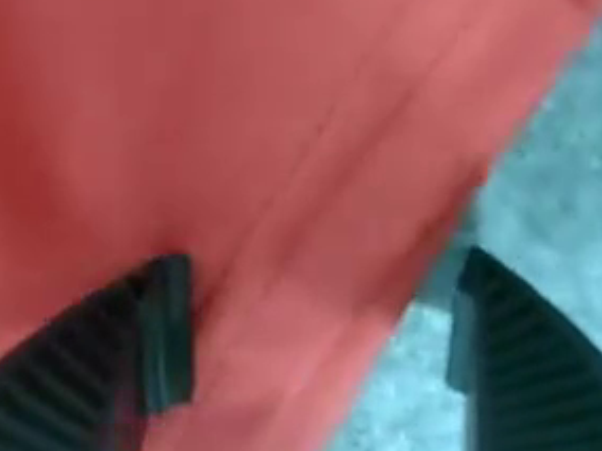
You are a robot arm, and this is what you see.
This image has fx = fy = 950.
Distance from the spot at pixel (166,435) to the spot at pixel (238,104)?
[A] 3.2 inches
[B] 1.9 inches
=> B
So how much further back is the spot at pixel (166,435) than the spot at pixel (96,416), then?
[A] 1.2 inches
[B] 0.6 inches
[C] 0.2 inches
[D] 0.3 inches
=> A
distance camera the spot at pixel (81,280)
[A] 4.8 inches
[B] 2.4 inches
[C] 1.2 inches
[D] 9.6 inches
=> A
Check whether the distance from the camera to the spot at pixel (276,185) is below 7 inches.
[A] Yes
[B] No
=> A
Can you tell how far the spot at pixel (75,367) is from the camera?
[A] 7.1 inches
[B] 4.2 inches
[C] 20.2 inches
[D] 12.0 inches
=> B
